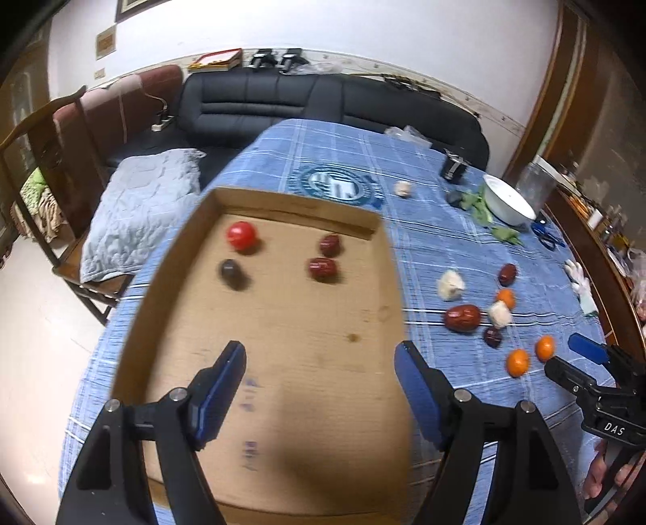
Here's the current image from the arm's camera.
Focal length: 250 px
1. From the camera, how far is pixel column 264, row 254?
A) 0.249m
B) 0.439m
A
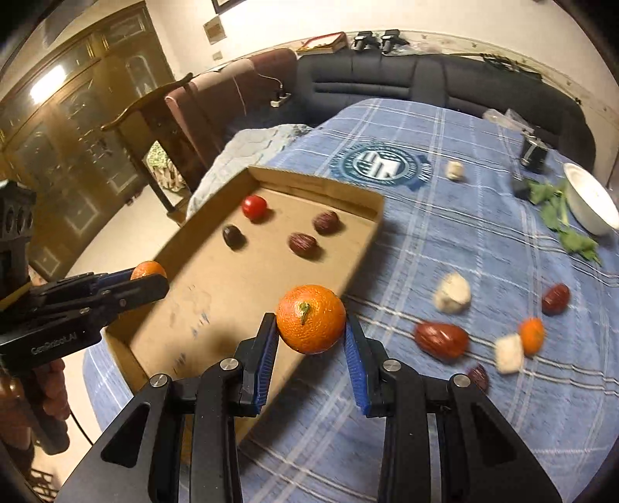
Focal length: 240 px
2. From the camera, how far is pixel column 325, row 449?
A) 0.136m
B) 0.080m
A
